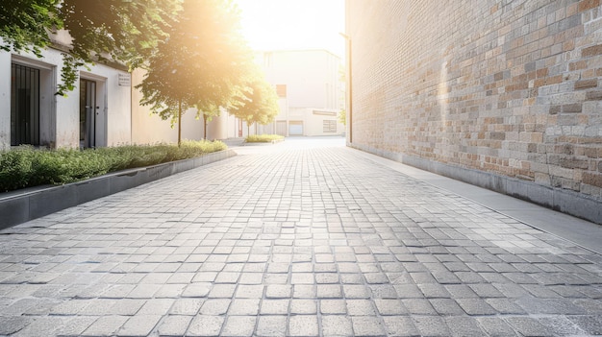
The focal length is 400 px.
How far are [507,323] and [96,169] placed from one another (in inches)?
283

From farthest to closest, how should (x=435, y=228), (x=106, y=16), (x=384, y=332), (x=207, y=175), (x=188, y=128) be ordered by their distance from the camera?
1. (x=188, y=128)
2. (x=207, y=175)
3. (x=106, y=16)
4. (x=435, y=228)
5. (x=384, y=332)

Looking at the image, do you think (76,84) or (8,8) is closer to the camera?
(8,8)

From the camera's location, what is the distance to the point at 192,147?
47.2ft

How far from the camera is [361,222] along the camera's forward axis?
542 cm

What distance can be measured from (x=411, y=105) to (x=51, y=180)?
10.9 metres

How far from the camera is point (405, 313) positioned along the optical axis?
8.87ft

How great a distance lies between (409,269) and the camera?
140 inches

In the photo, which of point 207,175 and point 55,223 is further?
point 207,175

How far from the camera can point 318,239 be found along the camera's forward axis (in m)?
4.56

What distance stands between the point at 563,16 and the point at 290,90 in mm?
72683

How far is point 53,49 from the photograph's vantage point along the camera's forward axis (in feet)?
38.8

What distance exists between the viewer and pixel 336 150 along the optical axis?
25.4 m

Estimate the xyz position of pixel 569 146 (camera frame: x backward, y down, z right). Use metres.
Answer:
(-5.66, -0.31, 3.79)

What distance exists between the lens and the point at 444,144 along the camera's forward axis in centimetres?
1053

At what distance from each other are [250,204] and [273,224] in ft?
5.15

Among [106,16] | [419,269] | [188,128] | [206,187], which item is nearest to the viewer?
[419,269]

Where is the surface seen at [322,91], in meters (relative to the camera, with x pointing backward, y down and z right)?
(-77.50, -14.85, 4.18)

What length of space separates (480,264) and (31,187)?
19.9 ft

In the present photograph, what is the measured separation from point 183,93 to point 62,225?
8.94 m

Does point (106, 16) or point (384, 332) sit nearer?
point (384, 332)

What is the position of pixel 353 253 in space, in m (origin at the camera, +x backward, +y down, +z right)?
(-4.02, 0.86, 0.52)

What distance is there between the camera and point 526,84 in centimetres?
673
